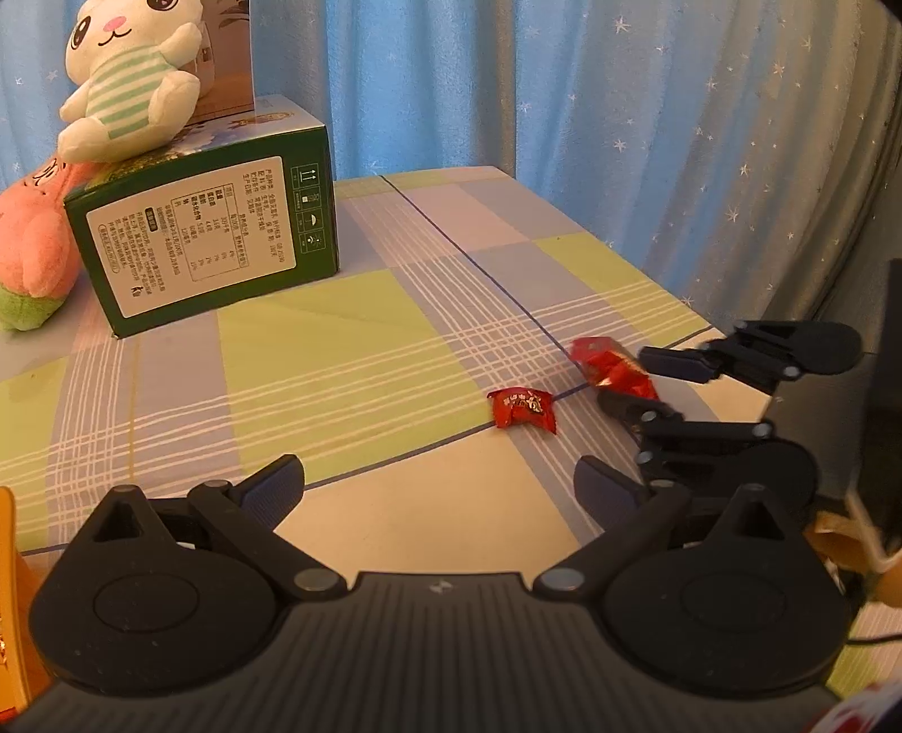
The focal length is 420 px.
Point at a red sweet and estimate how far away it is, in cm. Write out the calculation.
Position in the image: (514, 405)
Opposite edges: (492, 405), (552, 411)
Size in pixels = sqrt((552 - 492)**2 + (411 - 405)**2) = 60 px
True size ~ 3.6 cm
Depth = focal length * true size / size in pixels = 420 * 3.6 / 60 = 25.2 cm
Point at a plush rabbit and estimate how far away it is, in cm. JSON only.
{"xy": [133, 97], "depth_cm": 19.2}
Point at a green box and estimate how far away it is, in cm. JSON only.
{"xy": [220, 217], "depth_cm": 26.2}
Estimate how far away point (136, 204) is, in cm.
22.2
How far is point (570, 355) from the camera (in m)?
0.262
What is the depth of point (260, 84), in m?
0.418
